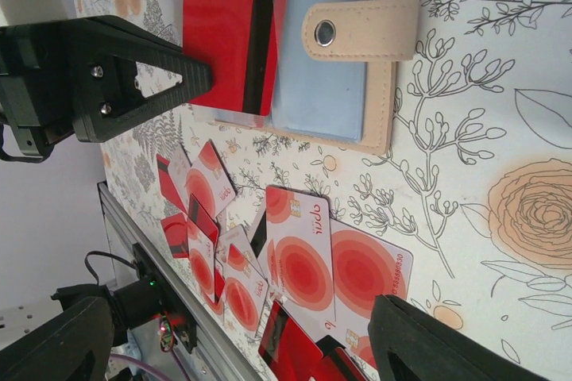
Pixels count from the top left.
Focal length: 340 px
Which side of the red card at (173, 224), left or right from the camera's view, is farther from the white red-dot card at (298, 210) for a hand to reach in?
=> left
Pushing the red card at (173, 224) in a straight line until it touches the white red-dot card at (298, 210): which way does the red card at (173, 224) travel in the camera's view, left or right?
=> right
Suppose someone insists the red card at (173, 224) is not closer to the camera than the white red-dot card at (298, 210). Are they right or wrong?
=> right
